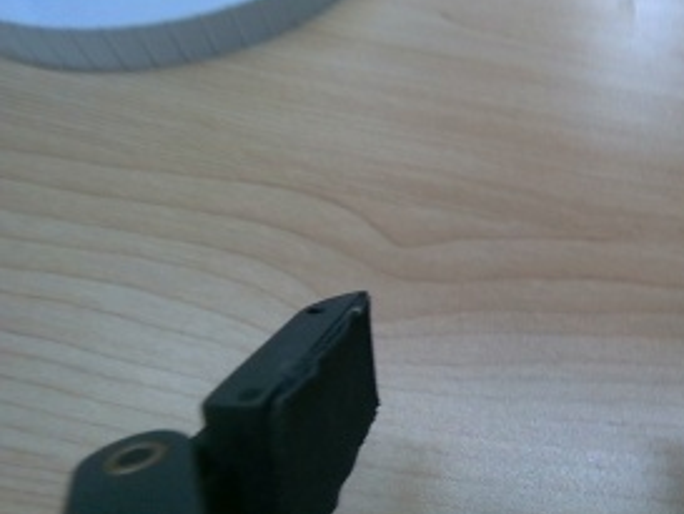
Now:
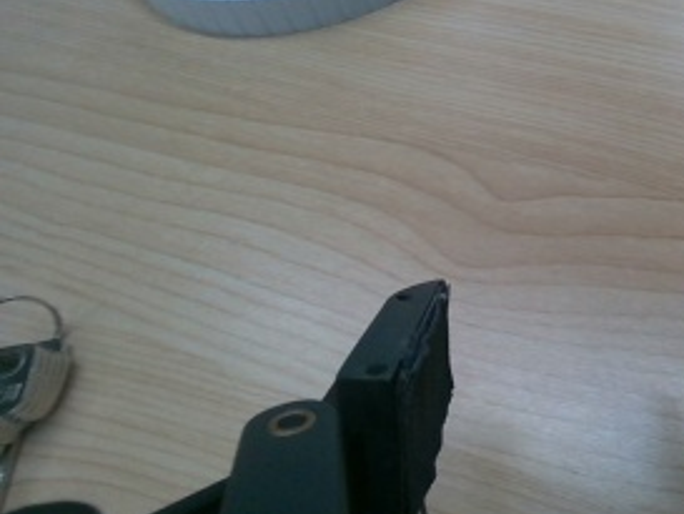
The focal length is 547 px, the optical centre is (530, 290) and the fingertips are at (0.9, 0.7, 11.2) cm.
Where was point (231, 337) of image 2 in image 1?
[77, 421]
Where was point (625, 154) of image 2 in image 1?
[526, 194]
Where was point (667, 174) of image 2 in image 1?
[570, 213]
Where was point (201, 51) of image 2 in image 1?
[37, 86]
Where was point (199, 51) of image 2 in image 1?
[33, 85]
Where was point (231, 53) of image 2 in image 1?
[76, 89]
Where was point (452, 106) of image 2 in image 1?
[341, 147]
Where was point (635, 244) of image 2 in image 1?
[542, 286]
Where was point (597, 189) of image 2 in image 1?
[500, 231]
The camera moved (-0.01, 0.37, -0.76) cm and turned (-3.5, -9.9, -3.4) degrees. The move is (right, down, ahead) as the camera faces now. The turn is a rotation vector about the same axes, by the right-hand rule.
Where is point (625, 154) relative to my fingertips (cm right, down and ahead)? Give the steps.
In image 1: (526, 194)
Lens distortion: small
With the camera's turn undone = (526, 194) rotated by (3.5, 9.9, 3.4) degrees = (629, 160)
Shift in y = 160 - 154 = 6 px, too small to triangulate
Depth ≈ 16.7 cm
Right of the camera = (x - centre x) × depth / focal length = (625 - 530) × 16.7 / 547 = 2.9 cm
Down from the camera = (y - centre y) × depth / focal length = (154 - 290) × 16.7 / 547 = -4.2 cm
From the fingertips = (right, down, depth) - fingertips = (2.9, -4.2, 16.7) - (0.9, 0.7, 11.2) = (2.0, -4.9, 5.5) cm
Would the fingertips close on that exact spot? no
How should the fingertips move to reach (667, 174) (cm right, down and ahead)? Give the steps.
In image 1: (570, 213)
Lens distortion: small
With the camera's turn undone = (570, 213) rotated by (3.5, 9.9, 3.4) degrees = (674, 181)
Shift in x = 674 - 667 = 7 px, too small to triangulate
Depth ≈ 16.2 cm
Right of the camera = (x - centre x) × depth / focal length = (667 - 530) × 16.2 / 547 = 4.1 cm
Down from the camera = (y - centre y) × depth / focal length = (174 - 290) × 16.2 / 547 = -3.4 cm
From the fingertips = (right, down, depth) - fingertips = (4.1, -3.4, 16.2) - (0.9, 0.7, 11.2) = (3.2, -4.1, 5.0) cm
Would the fingertips close on that exact spot? no
